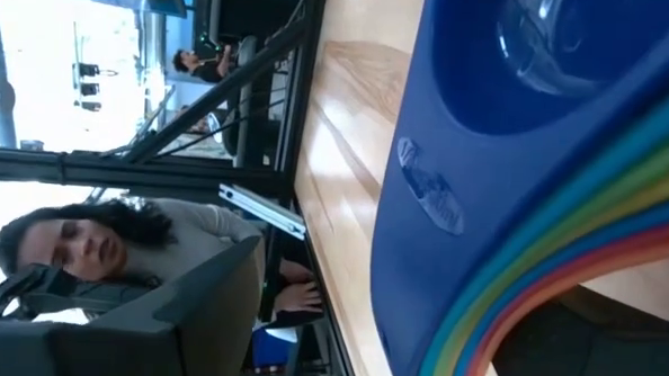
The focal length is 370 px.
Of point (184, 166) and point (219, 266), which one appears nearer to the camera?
point (219, 266)

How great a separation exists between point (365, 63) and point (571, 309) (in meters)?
0.202

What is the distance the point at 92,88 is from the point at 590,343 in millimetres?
3437

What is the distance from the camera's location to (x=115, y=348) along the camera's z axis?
46 millimetres

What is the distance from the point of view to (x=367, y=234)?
0.220 m

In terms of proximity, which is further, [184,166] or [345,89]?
[184,166]

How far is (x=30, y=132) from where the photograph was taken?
9.215 ft

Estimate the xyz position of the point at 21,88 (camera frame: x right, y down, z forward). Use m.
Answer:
(-2.373, -0.756, 2.717)

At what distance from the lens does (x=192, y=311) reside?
0.065 metres

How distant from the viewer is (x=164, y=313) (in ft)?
0.202

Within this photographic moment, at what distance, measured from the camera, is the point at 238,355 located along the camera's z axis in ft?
0.292

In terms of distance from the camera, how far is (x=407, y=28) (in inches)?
7.52

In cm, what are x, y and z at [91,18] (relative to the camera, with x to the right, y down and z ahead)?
(-180.3, -125.8, 267.2)

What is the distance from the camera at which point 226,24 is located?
2.671ft

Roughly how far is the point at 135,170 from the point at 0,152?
15.7 cm

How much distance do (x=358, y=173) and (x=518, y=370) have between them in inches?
6.59

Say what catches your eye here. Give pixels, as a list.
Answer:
- seated person (88, 244)
- lowest handle (493, 334)
